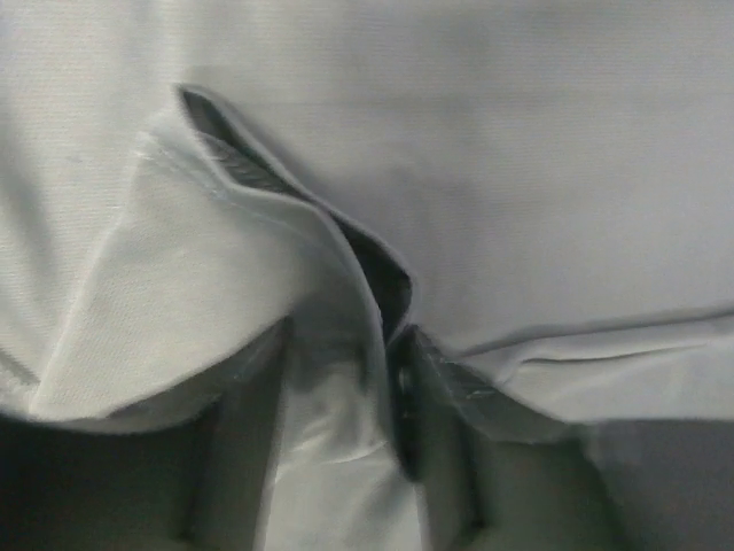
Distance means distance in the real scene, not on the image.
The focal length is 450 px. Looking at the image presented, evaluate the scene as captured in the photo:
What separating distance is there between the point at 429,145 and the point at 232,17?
67mm

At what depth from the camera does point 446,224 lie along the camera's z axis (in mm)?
155

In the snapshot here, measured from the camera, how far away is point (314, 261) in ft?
0.482

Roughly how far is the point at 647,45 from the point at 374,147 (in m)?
0.094

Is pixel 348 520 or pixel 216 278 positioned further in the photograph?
pixel 348 520

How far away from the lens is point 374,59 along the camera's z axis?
13.2 centimetres

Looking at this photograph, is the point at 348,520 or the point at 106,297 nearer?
the point at 106,297

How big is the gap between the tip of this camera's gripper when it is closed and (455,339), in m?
0.047

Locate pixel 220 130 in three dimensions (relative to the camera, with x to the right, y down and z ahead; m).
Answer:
(-0.042, -0.043, 0.130)

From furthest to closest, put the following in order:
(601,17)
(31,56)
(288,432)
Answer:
(288,432) → (601,17) → (31,56)

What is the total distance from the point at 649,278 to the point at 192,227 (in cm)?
17.2

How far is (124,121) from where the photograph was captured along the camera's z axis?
0.415ft

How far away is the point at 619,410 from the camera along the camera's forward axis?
20.2 centimetres

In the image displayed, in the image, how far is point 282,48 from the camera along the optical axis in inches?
4.99

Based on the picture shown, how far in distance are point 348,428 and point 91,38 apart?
0.491ft

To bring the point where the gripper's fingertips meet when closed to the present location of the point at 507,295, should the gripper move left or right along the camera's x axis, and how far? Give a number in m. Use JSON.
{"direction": "right", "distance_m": 0.059}

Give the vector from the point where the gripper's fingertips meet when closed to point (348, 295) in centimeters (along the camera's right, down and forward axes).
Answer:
(0.0, -1.2, 0.3)

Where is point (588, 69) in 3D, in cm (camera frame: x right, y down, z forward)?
(7.2, -6.7, 14.3)

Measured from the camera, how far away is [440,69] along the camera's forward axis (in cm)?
13.6

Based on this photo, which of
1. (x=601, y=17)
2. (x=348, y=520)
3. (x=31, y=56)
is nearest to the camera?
(x=31, y=56)

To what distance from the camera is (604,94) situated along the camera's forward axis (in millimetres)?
147

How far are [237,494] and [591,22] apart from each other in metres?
0.164

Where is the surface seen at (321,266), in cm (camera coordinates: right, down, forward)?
(-1.4, -0.4, 14.8)

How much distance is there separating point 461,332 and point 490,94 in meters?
0.084

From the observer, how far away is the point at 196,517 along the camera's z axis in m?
0.073

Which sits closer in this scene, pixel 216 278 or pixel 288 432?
pixel 216 278

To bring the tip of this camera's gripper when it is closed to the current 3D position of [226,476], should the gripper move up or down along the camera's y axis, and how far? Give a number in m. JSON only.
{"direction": "down", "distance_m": 0.021}
